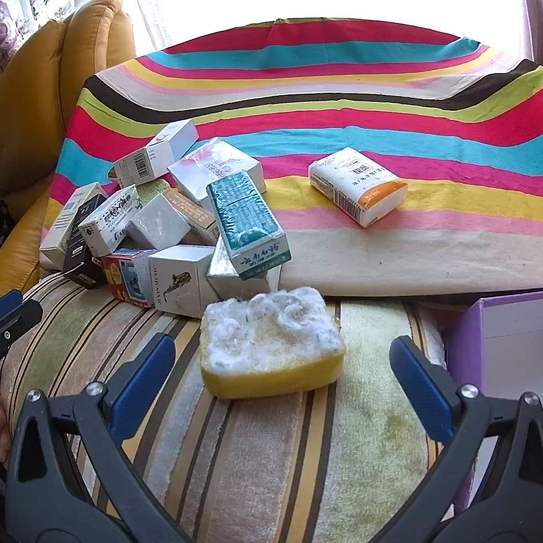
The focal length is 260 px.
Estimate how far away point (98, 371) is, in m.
0.118
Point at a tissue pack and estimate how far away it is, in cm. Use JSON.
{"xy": [358, 186], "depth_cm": 18.7}
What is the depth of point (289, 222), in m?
0.213
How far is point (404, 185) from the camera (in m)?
0.185
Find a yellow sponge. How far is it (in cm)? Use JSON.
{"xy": [272, 349], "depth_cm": 10.4}
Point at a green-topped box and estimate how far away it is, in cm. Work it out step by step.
Location: (247, 217)
Endpoints: (220, 235), (272, 213)
Size in the image = sqrt((272 - 220)**2 + (235 - 213)**2) = 56 px
Physical size ~ 3.0 cm
Depth = focal length * physical size / size in the image = 260 * 3.0 / 56 = 13.9 cm
